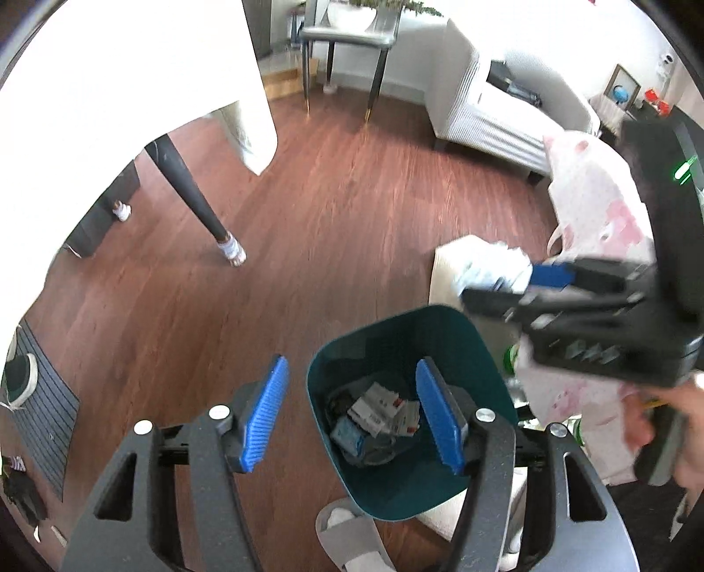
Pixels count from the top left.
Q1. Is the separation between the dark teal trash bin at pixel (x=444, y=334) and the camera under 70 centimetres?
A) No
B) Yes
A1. B

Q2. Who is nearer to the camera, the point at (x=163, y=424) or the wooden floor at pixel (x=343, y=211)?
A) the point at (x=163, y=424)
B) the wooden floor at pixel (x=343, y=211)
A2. A

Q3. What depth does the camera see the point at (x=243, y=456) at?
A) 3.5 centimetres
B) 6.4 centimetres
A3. B

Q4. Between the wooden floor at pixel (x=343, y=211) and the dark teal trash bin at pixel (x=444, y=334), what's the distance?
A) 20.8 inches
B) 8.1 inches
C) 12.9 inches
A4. A

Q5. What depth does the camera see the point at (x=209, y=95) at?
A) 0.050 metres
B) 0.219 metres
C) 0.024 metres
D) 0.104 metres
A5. B

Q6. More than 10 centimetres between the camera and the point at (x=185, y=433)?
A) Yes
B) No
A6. B

